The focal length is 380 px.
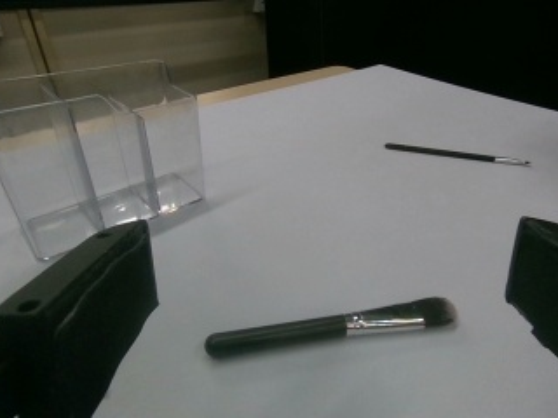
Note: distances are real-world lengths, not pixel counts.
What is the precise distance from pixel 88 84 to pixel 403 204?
0.26m

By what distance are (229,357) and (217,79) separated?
1.76 m

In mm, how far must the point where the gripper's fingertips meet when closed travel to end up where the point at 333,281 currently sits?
138

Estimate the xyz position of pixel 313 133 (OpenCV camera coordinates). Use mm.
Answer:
(40, -88, 438)

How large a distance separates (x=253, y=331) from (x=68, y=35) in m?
1.46

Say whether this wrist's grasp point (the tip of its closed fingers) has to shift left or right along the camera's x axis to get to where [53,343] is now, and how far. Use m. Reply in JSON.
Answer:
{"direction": "left", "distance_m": 0.049}

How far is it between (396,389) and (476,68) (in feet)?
3.37

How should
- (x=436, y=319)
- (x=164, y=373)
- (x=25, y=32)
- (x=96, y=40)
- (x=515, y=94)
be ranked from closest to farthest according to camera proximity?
(x=164, y=373) < (x=436, y=319) < (x=515, y=94) < (x=25, y=32) < (x=96, y=40)

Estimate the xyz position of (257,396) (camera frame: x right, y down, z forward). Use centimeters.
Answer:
(-1.0, 9.0, 18.1)

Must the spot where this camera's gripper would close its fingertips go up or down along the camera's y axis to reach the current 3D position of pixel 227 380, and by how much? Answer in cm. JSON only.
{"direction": "down", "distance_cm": 7.7}

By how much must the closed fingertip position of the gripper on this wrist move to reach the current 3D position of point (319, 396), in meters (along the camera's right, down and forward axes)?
(0.006, 0.083, 0.068)

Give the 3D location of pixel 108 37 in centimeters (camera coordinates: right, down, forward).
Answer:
(-61.3, -62.1, 138.2)

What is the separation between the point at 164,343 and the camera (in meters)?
0.20

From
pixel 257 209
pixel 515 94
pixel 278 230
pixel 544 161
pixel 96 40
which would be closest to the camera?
pixel 278 230

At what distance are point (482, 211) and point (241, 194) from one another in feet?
0.67

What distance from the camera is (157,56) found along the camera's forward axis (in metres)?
1.54

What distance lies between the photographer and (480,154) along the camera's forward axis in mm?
403

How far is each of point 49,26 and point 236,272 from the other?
54.54 inches

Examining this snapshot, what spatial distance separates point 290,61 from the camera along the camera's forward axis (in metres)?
1.47

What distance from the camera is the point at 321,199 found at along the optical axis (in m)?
0.32

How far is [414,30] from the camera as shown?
3.647ft

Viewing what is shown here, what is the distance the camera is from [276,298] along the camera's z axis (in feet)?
0.76

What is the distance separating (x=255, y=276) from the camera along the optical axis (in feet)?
0.81

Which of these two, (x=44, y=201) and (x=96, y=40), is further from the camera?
(x=96, y=40)

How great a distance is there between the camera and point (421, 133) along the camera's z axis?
445 mm

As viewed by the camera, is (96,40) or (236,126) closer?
(236,126)

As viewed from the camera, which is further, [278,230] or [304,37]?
[304,37]
